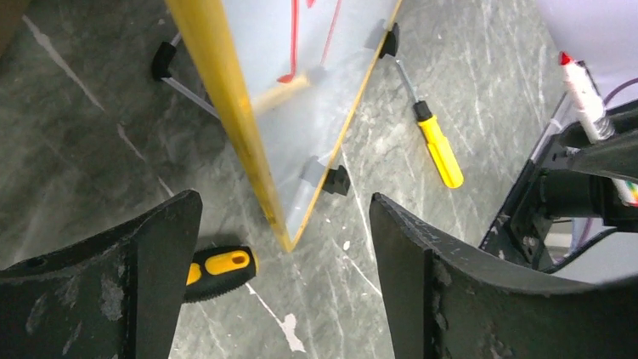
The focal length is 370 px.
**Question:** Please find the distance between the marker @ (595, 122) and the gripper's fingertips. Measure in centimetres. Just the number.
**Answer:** 14.8

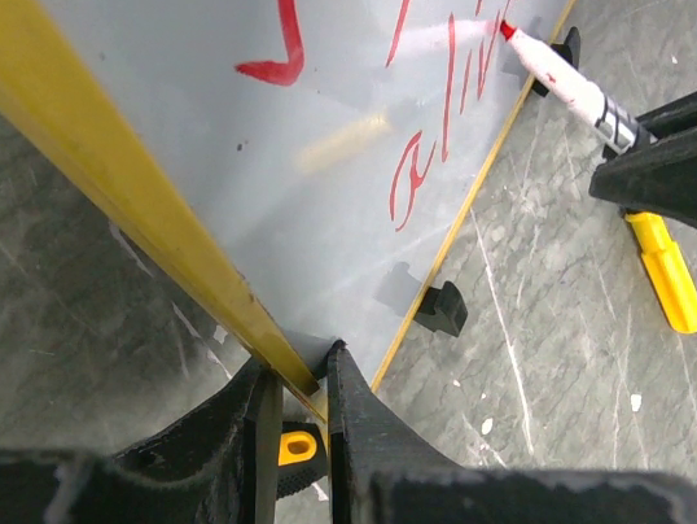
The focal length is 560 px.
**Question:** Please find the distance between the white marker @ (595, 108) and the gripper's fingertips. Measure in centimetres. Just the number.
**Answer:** 11.6

